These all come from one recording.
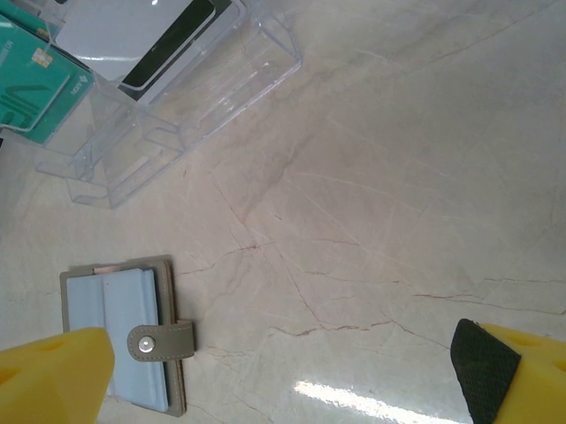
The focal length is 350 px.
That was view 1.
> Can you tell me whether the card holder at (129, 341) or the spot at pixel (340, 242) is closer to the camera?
the spot at pixel (340, 242)
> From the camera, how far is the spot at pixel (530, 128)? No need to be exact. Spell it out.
twelve centimetres
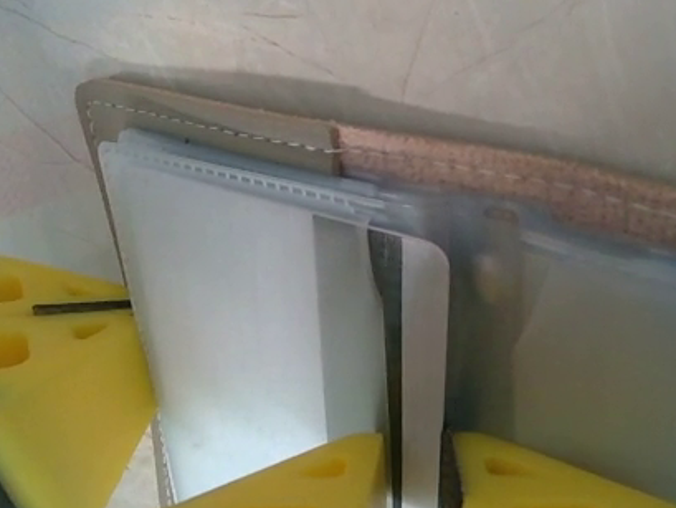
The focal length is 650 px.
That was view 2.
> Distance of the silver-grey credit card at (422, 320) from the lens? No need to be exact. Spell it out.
eight centimetres
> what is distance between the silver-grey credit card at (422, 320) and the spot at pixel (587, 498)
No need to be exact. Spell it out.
three centimetres
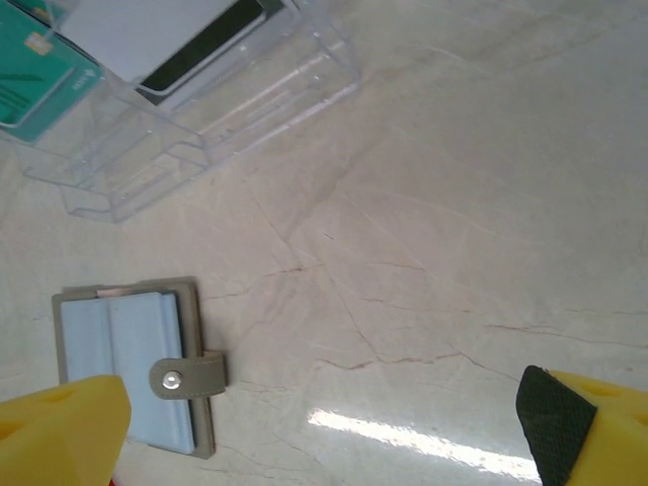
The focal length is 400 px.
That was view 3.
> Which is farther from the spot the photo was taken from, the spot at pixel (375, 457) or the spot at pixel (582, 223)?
the spot at pixel (375, 457)
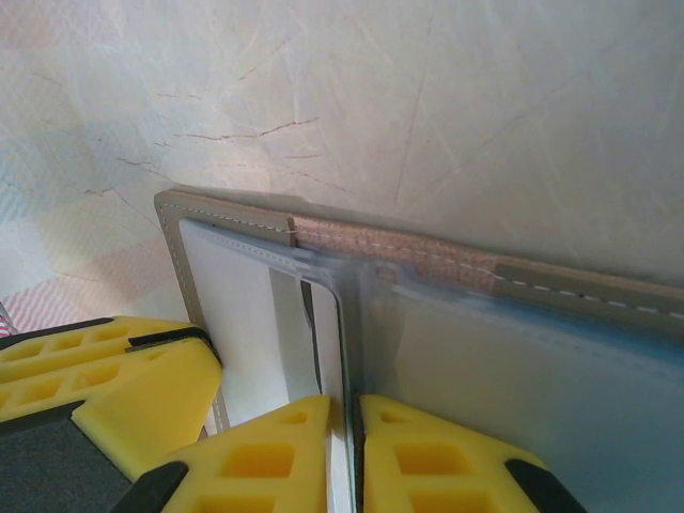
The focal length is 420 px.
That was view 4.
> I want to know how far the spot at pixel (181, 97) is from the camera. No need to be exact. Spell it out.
ten centimetres
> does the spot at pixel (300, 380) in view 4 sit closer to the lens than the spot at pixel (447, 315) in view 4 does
no
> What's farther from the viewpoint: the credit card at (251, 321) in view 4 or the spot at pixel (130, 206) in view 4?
the spot at pixel (130, 206) in view 4
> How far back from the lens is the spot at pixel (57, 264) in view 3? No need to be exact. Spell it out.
thirty-two centimetres
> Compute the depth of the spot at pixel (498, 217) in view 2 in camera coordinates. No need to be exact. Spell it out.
eight centimetres
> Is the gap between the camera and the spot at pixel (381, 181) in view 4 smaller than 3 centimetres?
no
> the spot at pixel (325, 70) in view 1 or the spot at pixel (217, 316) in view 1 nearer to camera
the spot at pixel (325, 70) in view 1
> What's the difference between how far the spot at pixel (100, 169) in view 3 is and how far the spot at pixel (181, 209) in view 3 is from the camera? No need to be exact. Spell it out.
four centimetres
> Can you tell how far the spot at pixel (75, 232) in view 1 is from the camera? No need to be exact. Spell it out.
thirty-two centimetres
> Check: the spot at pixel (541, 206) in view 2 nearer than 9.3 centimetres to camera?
yes
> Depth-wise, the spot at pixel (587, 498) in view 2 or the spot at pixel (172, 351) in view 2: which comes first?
the spot at pixel (587, 498) in view 2
